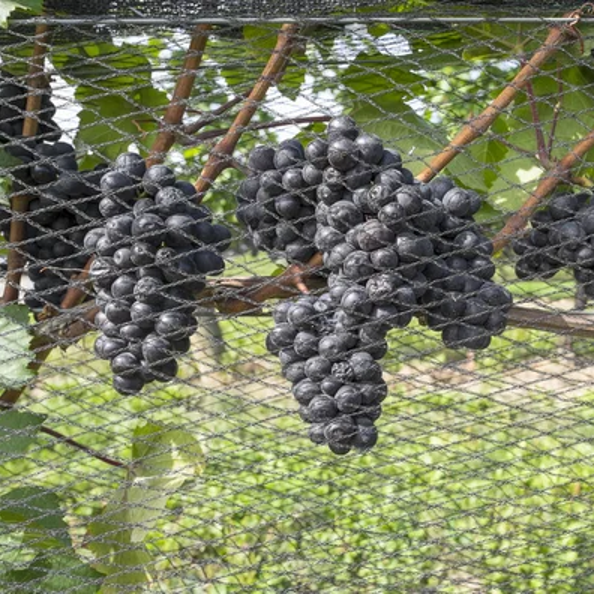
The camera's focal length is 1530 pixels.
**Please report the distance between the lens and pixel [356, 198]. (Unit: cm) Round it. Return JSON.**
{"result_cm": 83}

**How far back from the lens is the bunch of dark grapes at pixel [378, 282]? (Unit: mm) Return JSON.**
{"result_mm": 824}

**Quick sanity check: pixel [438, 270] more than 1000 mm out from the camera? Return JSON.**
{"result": false}

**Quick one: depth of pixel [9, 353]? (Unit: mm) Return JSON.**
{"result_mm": 898}

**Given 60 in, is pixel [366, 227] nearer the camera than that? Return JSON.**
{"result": true}

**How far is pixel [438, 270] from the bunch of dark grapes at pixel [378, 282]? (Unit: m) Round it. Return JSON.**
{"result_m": 0.04}

